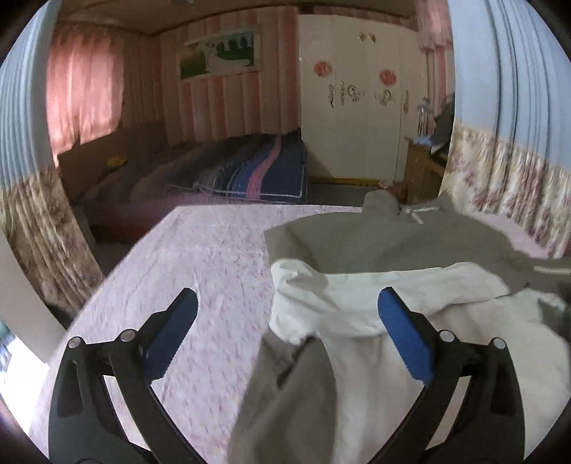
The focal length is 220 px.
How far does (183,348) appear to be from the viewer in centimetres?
20.7

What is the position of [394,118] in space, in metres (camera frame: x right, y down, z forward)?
(1.271, -1.285, 2.119)

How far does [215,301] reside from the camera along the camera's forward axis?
27.2cm

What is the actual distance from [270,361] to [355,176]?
8.625 ft

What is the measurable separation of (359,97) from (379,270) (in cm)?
245.0

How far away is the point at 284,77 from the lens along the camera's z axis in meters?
2.468

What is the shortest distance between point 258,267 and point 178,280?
0.419ft

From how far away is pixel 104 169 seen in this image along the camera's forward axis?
1778mm

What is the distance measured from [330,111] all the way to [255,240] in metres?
2.307

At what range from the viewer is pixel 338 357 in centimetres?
18.8

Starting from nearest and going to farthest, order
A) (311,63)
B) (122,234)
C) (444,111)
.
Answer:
1. (444,111)
2. (122,234)
3. (311,63)

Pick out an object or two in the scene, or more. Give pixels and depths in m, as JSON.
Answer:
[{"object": "pink bedspread", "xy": [200, 246], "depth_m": 0.378}, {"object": "white wardrobe", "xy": [357, 100], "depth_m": 2.082}]

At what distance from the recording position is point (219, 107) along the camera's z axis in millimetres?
2743

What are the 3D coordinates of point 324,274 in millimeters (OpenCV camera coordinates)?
(51, 61, 289)

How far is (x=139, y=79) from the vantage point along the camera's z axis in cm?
212.6

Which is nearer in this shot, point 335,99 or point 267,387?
point 267,387

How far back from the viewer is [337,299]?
10.17 inches

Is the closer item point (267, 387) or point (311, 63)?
point (267, 387)
